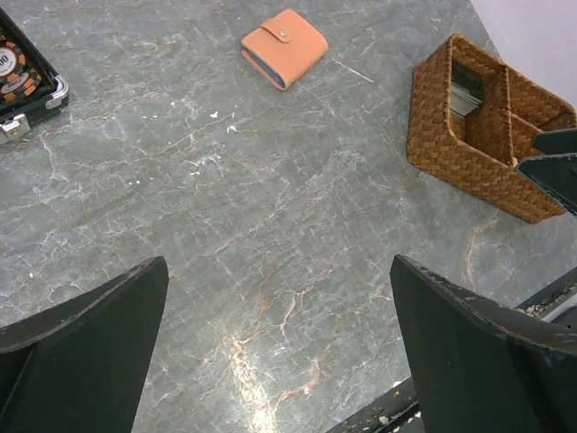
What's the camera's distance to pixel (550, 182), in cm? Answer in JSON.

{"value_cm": 29.6}

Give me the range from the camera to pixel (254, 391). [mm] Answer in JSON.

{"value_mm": 359}

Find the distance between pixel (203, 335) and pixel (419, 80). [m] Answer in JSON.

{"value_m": 0.466}

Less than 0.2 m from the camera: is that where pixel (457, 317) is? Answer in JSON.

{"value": true}

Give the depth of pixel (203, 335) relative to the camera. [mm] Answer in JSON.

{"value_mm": 357}

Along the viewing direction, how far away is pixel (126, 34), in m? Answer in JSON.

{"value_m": 0.424}

